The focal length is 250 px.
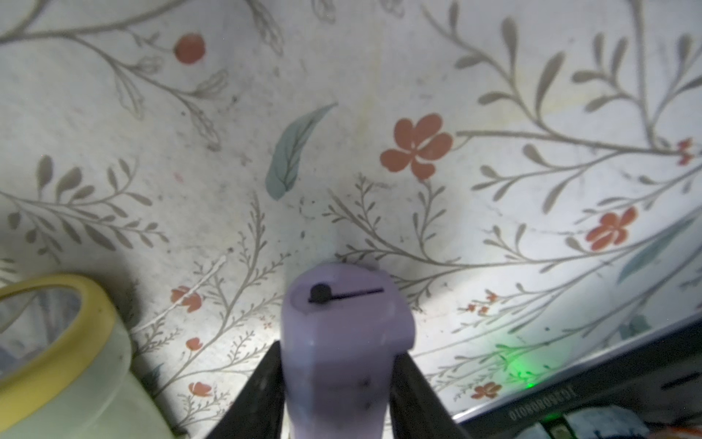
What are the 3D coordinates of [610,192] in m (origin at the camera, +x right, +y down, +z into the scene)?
(0.089, -0.007, 0.081)

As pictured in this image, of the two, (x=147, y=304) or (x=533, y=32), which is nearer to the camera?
(x=533, y=32)

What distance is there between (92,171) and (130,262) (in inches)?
1.25

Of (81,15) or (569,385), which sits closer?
(81,15)

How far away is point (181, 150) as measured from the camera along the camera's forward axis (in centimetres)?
7.2

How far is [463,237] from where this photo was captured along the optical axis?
0.087 m

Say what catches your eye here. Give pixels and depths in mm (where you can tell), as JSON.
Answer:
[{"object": "floral cloth", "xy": [380, 213], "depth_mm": 82}, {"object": "pale green flashlight", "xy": [76, 365], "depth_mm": 72}, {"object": "lilac flashlight", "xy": [333, 315]}]

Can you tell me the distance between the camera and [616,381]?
119mm

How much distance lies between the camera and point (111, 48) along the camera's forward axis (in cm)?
6.1

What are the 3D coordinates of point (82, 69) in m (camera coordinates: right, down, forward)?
(-0.066, -0.035, 0.063)

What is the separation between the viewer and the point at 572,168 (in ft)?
0.252

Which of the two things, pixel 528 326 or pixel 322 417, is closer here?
pixel 322 417

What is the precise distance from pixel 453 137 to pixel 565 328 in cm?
10.1

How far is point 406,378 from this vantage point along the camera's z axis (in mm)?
73

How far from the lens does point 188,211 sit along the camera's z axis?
0.080 m

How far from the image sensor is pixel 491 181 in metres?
0.078

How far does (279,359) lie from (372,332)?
0.112 feet

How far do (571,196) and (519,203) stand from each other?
0.055ft
